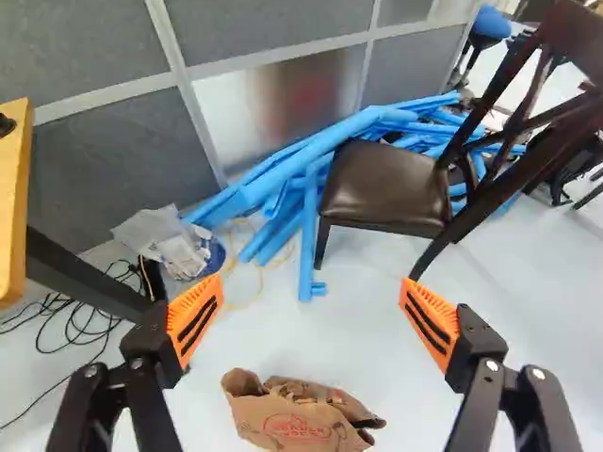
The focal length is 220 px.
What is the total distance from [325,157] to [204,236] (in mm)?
660

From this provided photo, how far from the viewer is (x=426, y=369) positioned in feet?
2.75

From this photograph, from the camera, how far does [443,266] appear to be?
1.09m

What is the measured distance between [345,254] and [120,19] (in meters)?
1.09

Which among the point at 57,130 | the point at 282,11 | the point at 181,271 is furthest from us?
the point at 181,271

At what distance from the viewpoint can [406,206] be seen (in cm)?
71.7

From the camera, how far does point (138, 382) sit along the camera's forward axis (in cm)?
9.7

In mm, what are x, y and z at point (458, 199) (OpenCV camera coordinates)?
(832, -202, 1265)

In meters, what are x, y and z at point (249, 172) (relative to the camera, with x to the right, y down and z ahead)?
(-0.308, -0.310, 1.121)

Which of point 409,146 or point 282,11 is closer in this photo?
point 282,11

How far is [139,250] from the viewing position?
863 millimetres

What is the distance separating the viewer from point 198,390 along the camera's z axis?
78.1 centimetres

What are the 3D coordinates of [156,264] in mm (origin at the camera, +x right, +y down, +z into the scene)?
(-702, 133, 1018)

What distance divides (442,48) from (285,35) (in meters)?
1.12

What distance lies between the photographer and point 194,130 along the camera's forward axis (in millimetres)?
847

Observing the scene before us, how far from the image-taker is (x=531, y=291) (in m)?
1.03

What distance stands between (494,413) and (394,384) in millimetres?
893

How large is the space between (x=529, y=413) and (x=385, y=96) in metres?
1.60

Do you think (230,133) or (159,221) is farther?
(230,133)

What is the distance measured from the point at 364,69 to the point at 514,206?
1.20m

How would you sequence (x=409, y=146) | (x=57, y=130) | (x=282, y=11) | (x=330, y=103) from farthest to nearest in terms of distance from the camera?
(x=409, y=146)
(x=330, y=103)
(x=282, y=11)
(x=57, y=130)

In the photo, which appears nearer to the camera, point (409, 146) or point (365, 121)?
point (365, 121)

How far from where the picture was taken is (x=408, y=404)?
2.543ft
